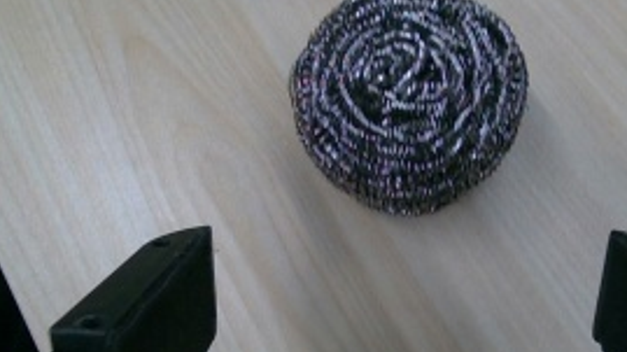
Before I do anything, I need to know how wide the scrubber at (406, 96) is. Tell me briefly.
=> About 58 millimeters.
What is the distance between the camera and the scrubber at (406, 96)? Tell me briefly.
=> Estimated at 120 millimeters.
